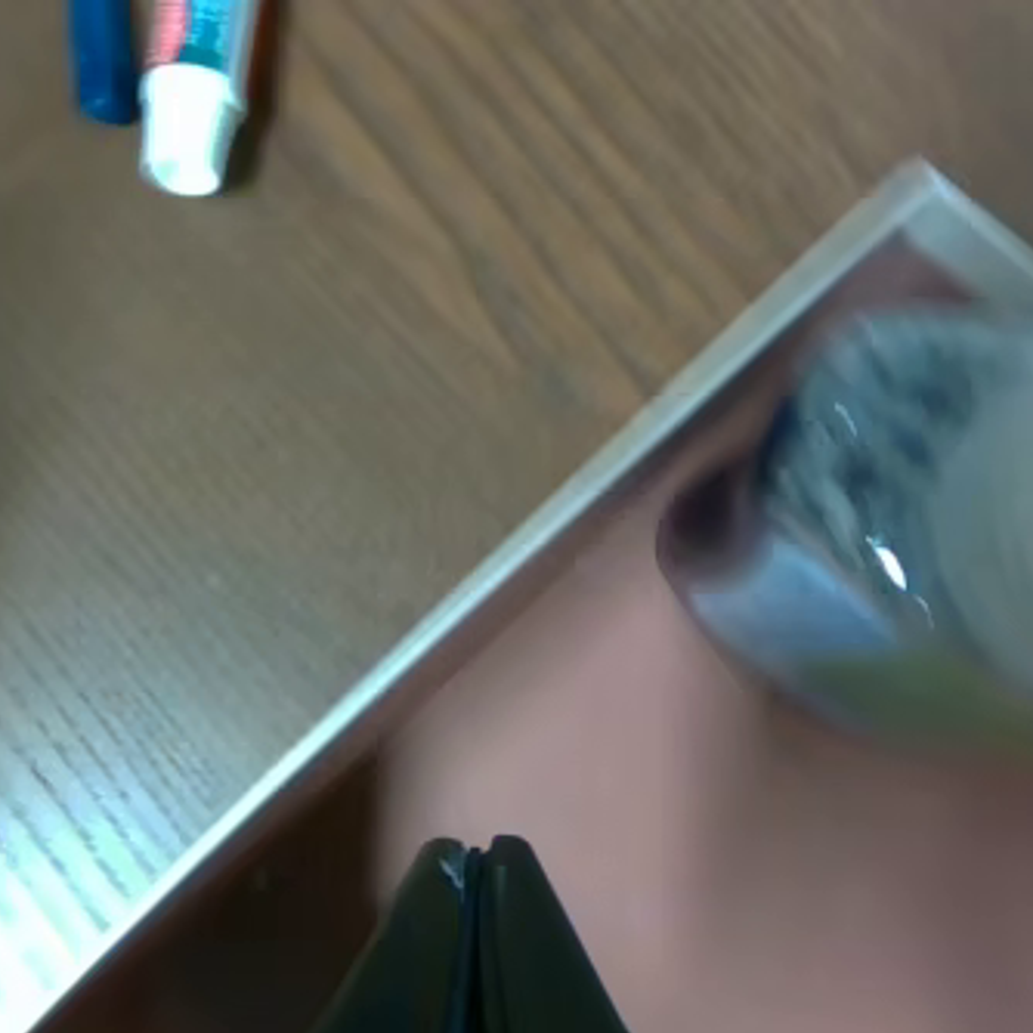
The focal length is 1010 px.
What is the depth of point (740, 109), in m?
0.251
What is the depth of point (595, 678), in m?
0.226
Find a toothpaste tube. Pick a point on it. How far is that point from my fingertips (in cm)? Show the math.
Where the fingertips would meet: pixel (464, 920), depth ~ 9.5 cm
Toothpaste tube: pixel (211, 66), depth ~ 23.2 cm
Ahead = object depth - fingertip depth = 23.2 - 9.5 = 13.7 cm
Right of the fingertips ~ -5.9 cm
Down from the fingertips ~ -14.8 cm
Straight-line distance = sqrt(ahead**2 + right**2 + down**2) = sqrt(13.7**2 + (-5.9)**2 + (-14.8)**2) = 21.0 cm
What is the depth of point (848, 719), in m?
0.223
